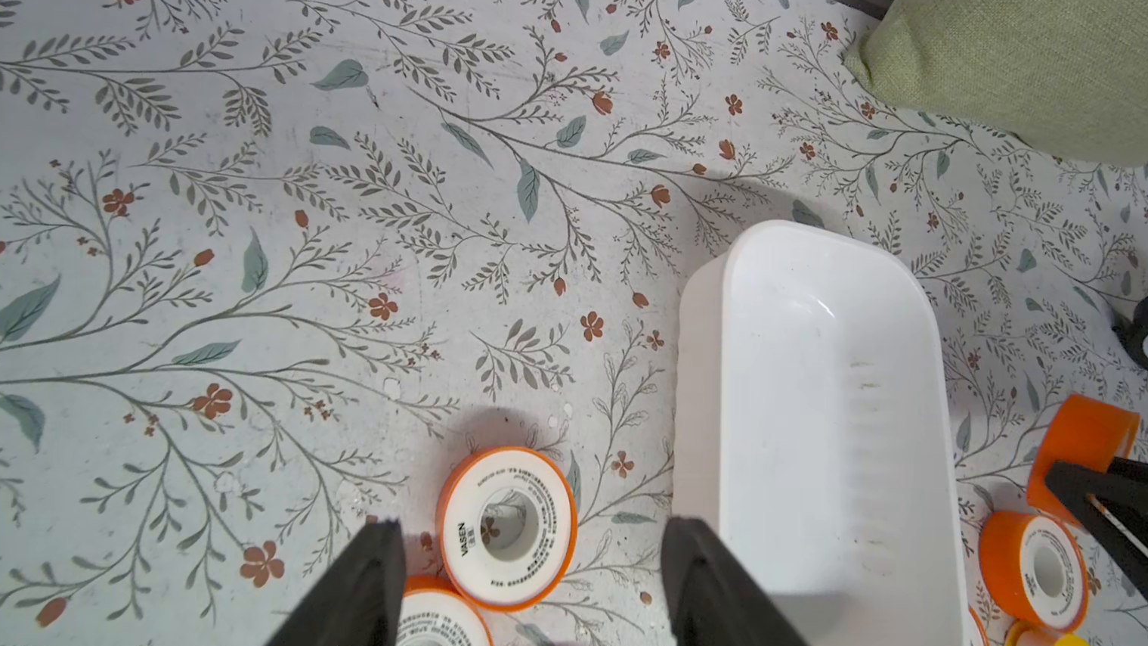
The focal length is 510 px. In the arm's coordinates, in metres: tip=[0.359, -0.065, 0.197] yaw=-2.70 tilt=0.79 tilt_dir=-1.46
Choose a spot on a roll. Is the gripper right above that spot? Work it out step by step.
Roll: pixel (509, 507)
Going straight down, the gripper lands at: (435, 458)
Error right in the picture ~ 0.038 m
Error up in the picture ~ -0.023 m
Picture right, in the arm's axes = (cos(yaw), sin(yaw)) = (cos(-2.70), sin(-2.70)) = (-0.904, -0.427)
Picture up, in the arm's axes = (-sin(yaw), cos(yaw)) = (0.427, -0.904)
Move = error right * picture right + error up * picture up = 0.038 * (-0.904, -0.427) + (-0.023) * (0.427, -0.904) = (-0.044, 0.005) m
New position = tip + move = (0.359, -0.065) + (-0.044, 0.005) = (0.315, -0.060) m
Distance to move = sqrt((-0.044)**2 + 0.005**2) = 0.044 m
Lined up (within 0.02 m)? 0.044 >= 0.02, so no
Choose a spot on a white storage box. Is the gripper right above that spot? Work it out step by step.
White storage box: pixel (816, 470)
Going straight down, the gripper lands at: (435, 458)
Error right in the picture ~ 0.248 m
Error up in the picture ~ -0.014 m
Picture right, in the arm's axes = (cos(yaw), sin(yaw)) = (cos(-2.70), sin(-2.70)) = (-0.904, -0.427)
Picture up, in the arm's axes = (-sin(yaw), cos(yaw)) = (0.427, -0.904)
Move = error right * picture right + error up * picture up = 0.248 * (-0.904, -0.427) + (-0.014) * (0.427, -0.904) = (-0.230, -0.093) m
New position = tip + move = (0.359, -0.065) + (-0.230, -0.093) = (0.129, -0.158) m
Distance to move = sqrt((-0.230)**2 + (-0.093)**2) = 0.248 m
Lined up (within 0.02 m)? 0.248 >= 0.02, so no
